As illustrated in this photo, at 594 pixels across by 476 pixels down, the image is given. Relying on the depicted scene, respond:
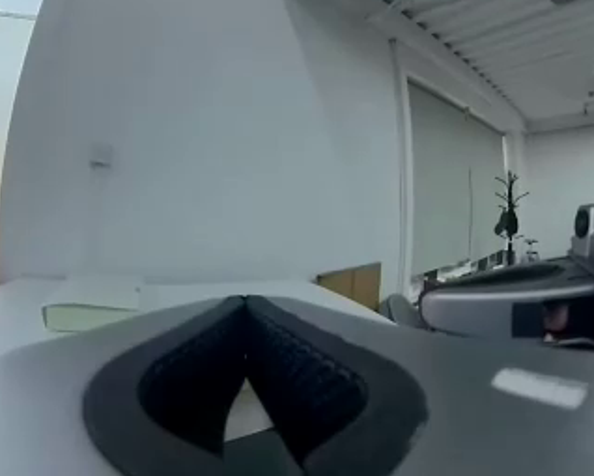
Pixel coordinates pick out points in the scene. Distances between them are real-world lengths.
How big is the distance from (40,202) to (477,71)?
4.313 m

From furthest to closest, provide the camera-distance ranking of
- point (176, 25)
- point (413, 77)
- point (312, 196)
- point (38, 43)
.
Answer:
point (413, 77) → point (312, 196) → point (176, 25) → point (38, 43)

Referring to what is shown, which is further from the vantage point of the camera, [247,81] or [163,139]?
[247,81]

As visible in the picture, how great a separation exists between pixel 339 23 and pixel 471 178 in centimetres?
274.8

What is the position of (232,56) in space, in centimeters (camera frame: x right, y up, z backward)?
(-29.3, 86.4, -113.8)

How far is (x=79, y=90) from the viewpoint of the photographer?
77.3 centimetres

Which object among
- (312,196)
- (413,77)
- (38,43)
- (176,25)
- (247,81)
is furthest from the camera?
(413,77)

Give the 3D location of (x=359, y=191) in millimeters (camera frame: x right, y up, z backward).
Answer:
(394, 280, -1755)

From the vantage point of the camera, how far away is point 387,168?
76.62 inches

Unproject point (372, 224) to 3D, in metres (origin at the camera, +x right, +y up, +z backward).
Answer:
(0.491, 0.075, -1.860)

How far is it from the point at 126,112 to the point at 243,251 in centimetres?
79.3

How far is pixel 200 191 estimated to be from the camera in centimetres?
113.9

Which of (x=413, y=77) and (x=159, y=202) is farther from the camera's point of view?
(x=413, y=77)

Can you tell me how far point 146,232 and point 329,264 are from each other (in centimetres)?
99.0

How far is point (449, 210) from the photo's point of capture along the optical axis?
9.733 ft

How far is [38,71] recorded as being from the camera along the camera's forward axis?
65.6 cm

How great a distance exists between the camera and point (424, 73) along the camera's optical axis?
7.817 feet

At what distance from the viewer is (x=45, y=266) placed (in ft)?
2.668

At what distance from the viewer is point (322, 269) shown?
1602 mm

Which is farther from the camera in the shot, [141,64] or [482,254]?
[482,254]

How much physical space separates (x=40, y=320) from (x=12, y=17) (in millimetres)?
1534

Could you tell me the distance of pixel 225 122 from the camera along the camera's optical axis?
1.164m

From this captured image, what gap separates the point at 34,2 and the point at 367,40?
7.323 feet
